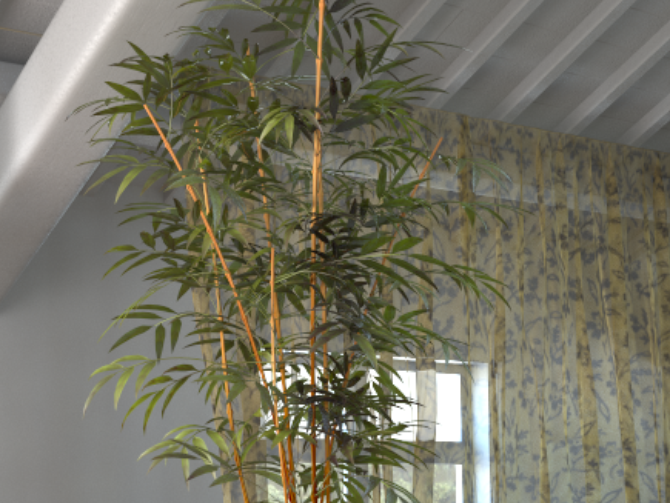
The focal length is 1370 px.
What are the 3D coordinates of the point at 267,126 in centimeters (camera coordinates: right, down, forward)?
(-18, -33, 371)

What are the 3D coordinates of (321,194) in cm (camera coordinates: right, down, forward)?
(-4, -16, 391)

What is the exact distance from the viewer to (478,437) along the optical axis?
10.4 m

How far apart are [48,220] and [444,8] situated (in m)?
1.82

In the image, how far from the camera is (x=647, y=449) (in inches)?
433

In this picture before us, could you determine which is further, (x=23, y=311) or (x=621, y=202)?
(x=621, y=202)

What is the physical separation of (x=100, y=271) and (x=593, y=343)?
606 cm

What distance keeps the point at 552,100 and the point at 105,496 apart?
2695 millimetres

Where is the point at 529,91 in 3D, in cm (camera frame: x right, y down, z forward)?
(84, -69, 620)

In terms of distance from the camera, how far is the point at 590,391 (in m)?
14.6

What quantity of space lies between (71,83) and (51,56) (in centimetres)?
17

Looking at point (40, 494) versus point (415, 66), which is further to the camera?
point (415, 66)

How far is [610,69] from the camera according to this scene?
20.9ft

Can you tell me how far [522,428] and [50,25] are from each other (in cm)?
663

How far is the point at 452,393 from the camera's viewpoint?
10216 mm

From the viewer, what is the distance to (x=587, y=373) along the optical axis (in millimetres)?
14659

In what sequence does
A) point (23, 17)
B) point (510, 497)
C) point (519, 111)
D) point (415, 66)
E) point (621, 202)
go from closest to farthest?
point (23, 17) → point (415, 66) → point (519, 111) → point (510, 497) → point (621, 202)

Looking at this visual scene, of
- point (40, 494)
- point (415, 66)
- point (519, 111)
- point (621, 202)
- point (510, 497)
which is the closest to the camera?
point (40, 494)

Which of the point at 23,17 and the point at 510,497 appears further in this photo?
the point at 510,497

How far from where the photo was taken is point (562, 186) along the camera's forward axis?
1547 centimetres

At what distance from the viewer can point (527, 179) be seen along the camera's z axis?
35.0 ft

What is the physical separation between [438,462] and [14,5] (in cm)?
615

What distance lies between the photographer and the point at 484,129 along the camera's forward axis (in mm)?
10576
